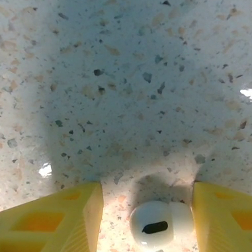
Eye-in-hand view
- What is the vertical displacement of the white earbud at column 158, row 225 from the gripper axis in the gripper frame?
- 0.2 cm down
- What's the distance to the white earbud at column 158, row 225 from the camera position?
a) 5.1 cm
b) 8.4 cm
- b
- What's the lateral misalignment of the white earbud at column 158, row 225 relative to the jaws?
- 0.4 cm to the right
